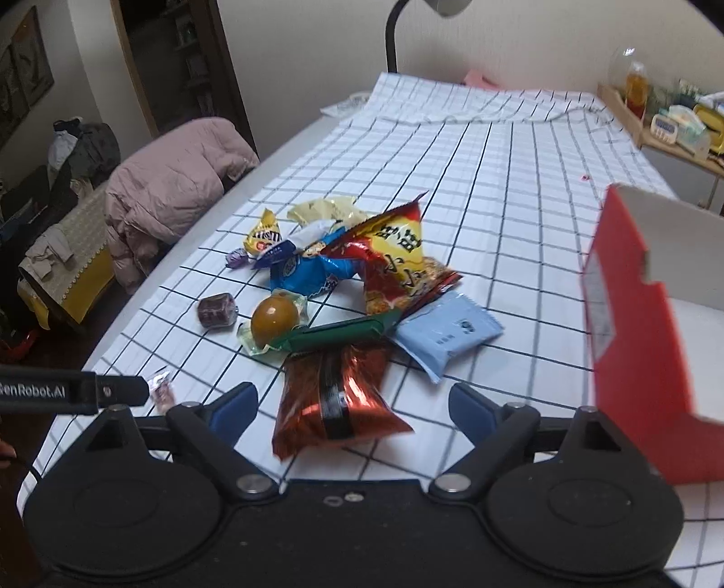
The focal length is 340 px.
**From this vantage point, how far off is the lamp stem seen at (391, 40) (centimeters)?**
About 68.3 cm

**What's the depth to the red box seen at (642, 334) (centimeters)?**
About 14.7 cm

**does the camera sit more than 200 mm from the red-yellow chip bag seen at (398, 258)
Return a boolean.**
True

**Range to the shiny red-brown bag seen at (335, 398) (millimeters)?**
About 186 mm

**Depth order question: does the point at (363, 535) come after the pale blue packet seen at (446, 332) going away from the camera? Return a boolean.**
False

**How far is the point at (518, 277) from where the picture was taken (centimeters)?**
About 29.9 cm

